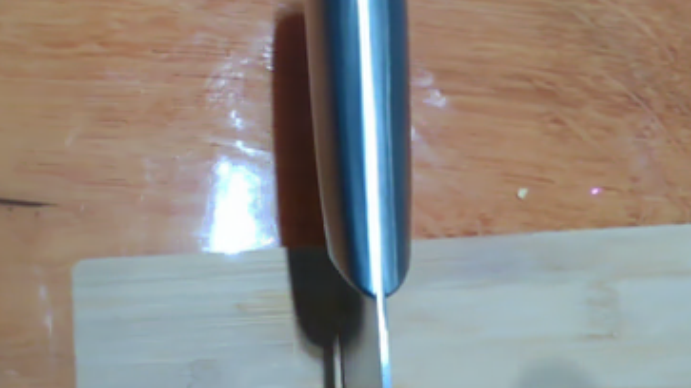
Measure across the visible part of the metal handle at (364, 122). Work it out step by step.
Actual size ≈ 1.9 cm
Edges: (315, 125), (408, 120)
Apparent size = √((408 − 315)² + (125 − 120)²) = 93 px
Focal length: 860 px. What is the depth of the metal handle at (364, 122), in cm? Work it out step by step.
Depth = focal length × actual size ÷ apparent size = 860 × 1.9 ÷ 93 = 17.6 cm
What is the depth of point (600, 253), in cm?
28.6
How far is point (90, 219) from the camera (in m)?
0.305
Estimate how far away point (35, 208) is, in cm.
30.6
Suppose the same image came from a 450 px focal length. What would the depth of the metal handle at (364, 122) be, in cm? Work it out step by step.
Depth = focal length × actual size ÷ apparent size = 450 × 1.9 ÷ 93 = 9.2 cm
